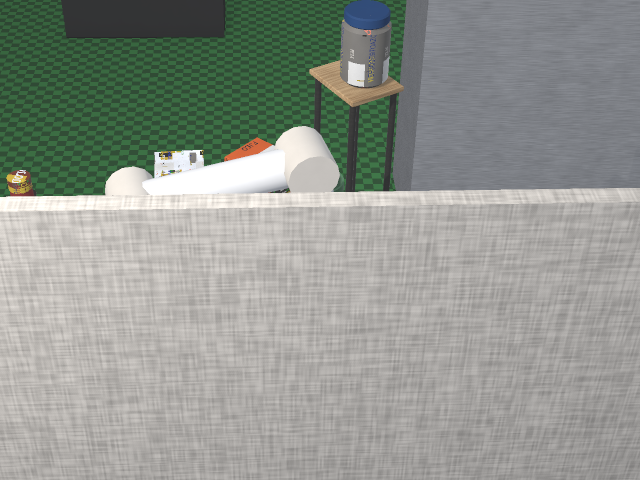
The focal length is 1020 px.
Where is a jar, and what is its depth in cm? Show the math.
Pixel: (365, 44)
Opposite edges: (341, 42), (389, 45)
Span in the image = √((389 - 341)² + (45 - 42)²) = 48 px
Actual span ≈ 6.2 cm
Depth = focal length × actual span / span in the image = 1020 × 6.2 / 48 = 131.8 cm
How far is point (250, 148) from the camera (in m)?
1.466
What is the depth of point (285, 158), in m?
1.211
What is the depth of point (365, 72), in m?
1.336
